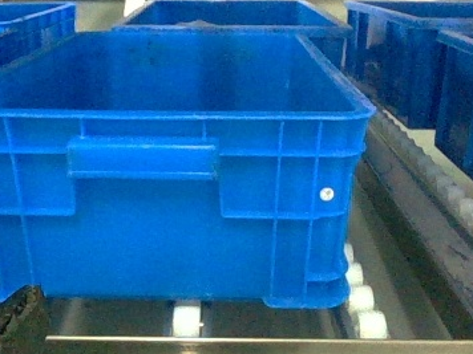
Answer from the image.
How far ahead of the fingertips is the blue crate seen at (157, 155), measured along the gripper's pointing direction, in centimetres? 24.3 centimetres forward.
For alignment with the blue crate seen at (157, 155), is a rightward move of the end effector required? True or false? false
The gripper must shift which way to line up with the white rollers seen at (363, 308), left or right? Right, as far as I can tell.
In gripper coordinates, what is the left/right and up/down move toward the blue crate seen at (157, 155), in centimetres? Go 5.0 centimetres left and 8.9 centimetres down.
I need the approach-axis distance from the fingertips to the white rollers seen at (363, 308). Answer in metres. 0.263 metres in the pointing direction.
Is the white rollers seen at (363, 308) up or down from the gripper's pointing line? Go down.
